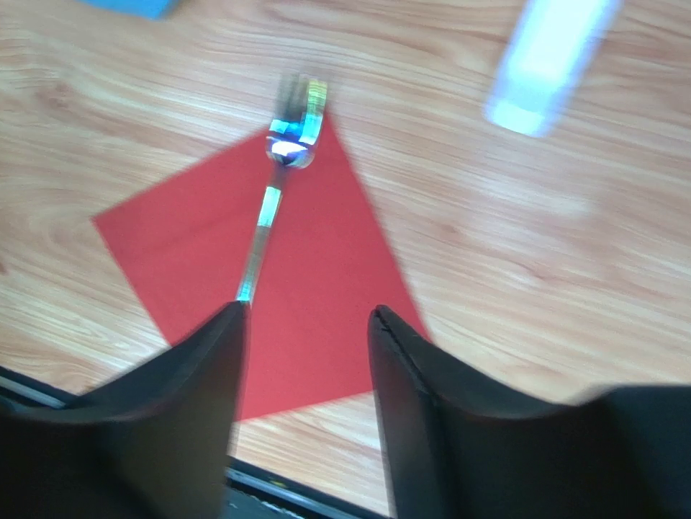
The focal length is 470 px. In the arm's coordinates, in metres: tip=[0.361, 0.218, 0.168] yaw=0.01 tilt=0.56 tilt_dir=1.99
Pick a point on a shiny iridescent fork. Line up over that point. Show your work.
Shiny iridescent fork: pixel (294, 127)
Going straight down, the gripper lands at: (370, 196)
Offset right in the image ~ -0.048 m
Offset up in the image ~ 0.041 m
Image right, in the arm's axes = (cos(yaw), sin(yaw)) = (cos(0.01), sin(0.01)) = (1.000, 0.010)
Image up, in the arm's axes = (-sin(yaw), cos(yaw)) = (-0.010, 1.000)
Move = offset right * image right + offset up * image up = -0.048 * (1.000, 0.010) + 0.041 * (-0.010, 1.000) = (-0.048, 0.041) m
Goal = tip + move = (0.361, 0.218) + (-0.048, 0.041) = (0.313, 0.259) m
Distance to move = sqrt((-0.048)**2 + 0.041**2) = 0.063 m
Lined up before the move (within 0.02 m)? 0.063 >= 0.02, so no
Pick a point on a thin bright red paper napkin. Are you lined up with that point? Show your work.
Thin bright red paper napkin: pixel (178, 229)
Going straight down, the gripper lands at: (370, 196)
Offset right in the image ~ -0.136 m
Offset up in the image ~ -0.031 m
Image right, in the arm's axes = (cos(yaw), sin(yaw)) = (cos(0.01), sin(0.01)) = (1.000, 0.010)
Image up, in the arm's axes = (-sin(yaw), cos(yaw)) = (-0.010, 1.000)
Move = offset right * image right + offset up * image up = -0.136 * (1.000, 0.010) + (-0.031) * (-0.010, 1.000) = (-0.136, -0.032) m
Goal = tip + move = (0.361, 0.218) + (-0.136, -0.032) = (0.225, 0.186) m
Distance to move = sqrt((-0.136)**2 + (-0.032)**2) = 0.140 m
Lined up (within 0.02 m)? 0.140 >= 0.02, so no
